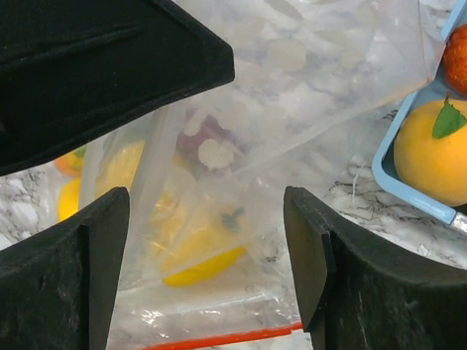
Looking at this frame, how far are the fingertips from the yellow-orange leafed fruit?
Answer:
That's about 8.1in.
